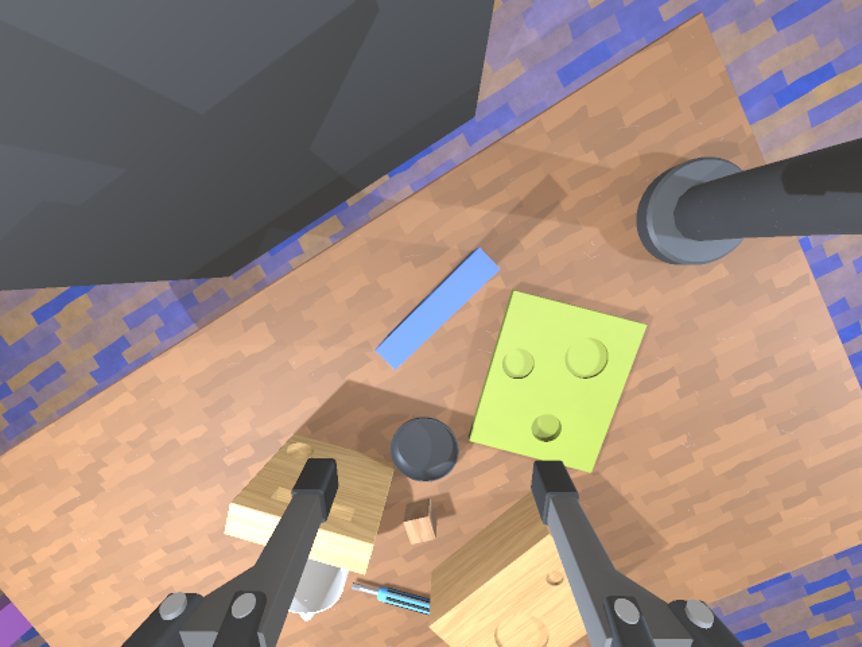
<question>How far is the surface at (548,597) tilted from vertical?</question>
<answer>90 degrees</answer>
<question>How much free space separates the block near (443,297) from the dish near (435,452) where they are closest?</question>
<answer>70 mm</answer>
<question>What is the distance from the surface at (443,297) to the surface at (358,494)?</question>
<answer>196 mm</answer>
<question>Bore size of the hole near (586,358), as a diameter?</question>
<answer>41 mm</answer>
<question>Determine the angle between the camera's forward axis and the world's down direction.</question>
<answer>10 degrees</answer>
